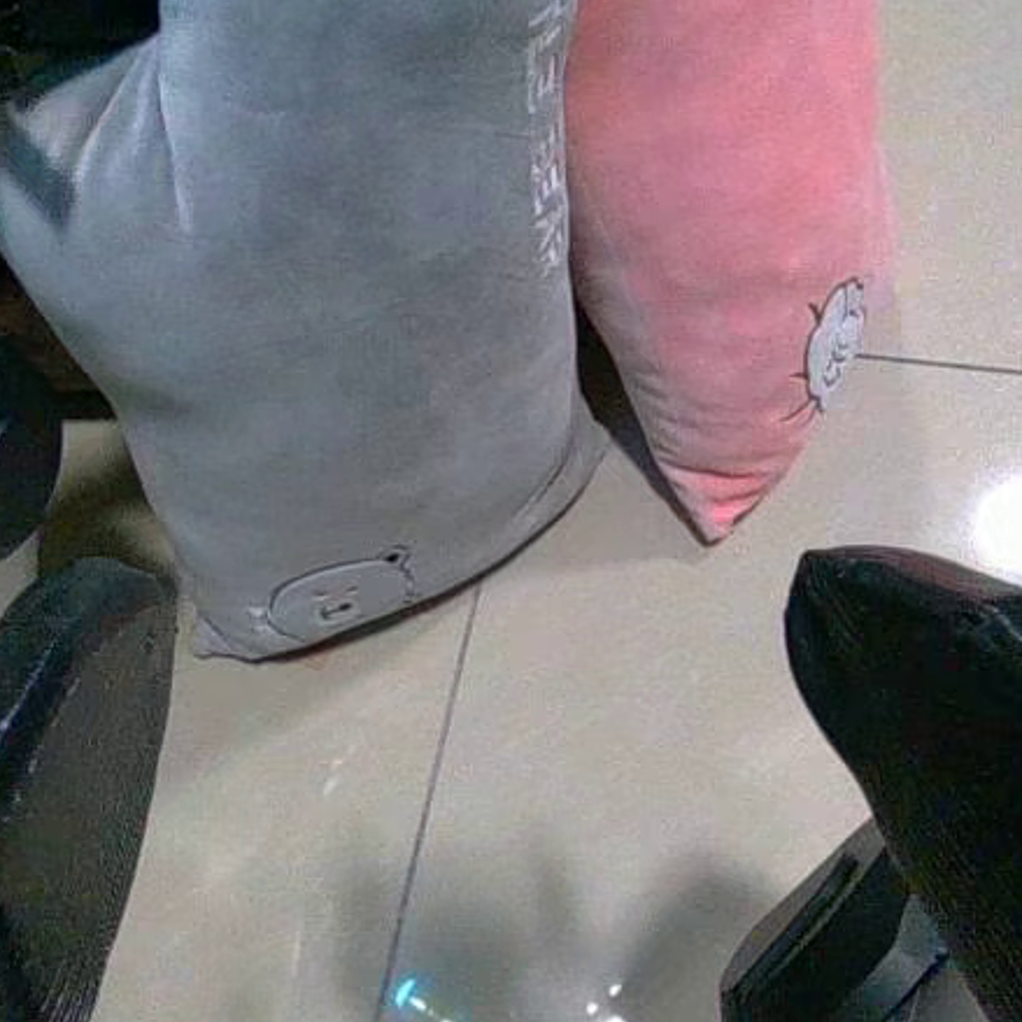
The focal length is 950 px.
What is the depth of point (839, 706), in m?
0.096
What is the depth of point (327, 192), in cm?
33.4
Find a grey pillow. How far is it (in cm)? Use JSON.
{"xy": [285, 217], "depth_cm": 33.7}
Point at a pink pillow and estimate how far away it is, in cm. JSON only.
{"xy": [725, 161], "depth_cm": 38.8}
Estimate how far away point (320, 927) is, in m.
0.454
